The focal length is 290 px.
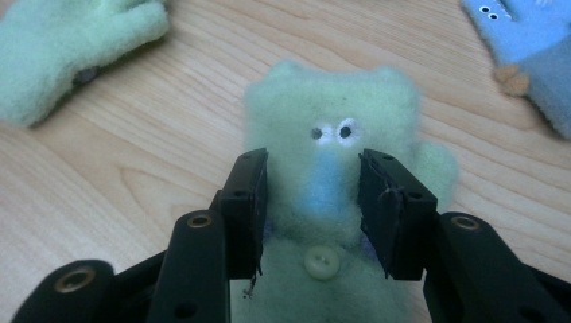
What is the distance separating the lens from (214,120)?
5.52 inches

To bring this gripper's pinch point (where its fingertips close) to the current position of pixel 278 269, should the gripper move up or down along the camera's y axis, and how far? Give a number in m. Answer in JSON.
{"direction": "down", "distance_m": 0.027}

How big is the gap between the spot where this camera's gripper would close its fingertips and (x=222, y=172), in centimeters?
3.9

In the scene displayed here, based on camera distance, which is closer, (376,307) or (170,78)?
(376,307)

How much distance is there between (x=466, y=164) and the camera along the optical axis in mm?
129

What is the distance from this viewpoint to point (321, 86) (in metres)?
0.10

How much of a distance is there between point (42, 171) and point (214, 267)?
0.12 meters

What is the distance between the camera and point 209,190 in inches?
4.89

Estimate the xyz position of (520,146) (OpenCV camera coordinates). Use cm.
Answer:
(10.8, -0.7, 13.3)

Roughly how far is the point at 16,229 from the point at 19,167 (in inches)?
1.16

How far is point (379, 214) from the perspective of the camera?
0.08m

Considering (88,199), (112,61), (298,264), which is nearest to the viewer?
(298,264)

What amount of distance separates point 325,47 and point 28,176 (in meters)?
0.15

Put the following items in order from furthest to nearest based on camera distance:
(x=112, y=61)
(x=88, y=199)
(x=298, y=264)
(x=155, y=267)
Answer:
(x=112, y=61) > (x=88, y=199) > (x=298, y=264) > (x=155, y=267)

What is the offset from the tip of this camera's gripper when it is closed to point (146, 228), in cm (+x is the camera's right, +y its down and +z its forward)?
(-6.5, 2.0, 0.5)

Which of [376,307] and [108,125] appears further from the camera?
[108,125]

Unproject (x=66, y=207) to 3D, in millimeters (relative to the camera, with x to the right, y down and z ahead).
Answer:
(-91, 20, 121)

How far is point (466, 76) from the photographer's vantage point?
152mm

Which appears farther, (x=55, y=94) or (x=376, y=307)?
(x=55, y=94)

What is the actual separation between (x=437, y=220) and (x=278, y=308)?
50 millimetres

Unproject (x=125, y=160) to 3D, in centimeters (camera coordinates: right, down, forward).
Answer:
(-7.1, 0.0, 13.1)

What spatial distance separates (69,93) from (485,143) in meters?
0.20

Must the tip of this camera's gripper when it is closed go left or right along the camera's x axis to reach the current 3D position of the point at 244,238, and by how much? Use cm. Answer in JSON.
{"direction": "left", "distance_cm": 1.9}

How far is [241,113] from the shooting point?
0.466ft

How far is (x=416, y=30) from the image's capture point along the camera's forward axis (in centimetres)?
16.8

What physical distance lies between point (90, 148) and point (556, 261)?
0.651 ft

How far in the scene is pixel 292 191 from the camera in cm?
9.5
